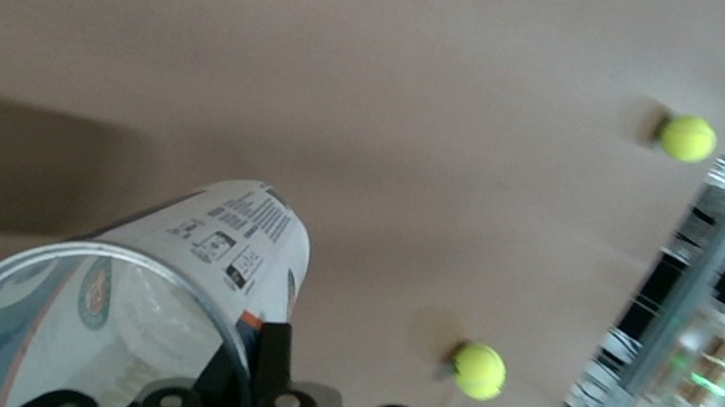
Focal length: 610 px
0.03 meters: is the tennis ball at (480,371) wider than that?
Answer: Yes.
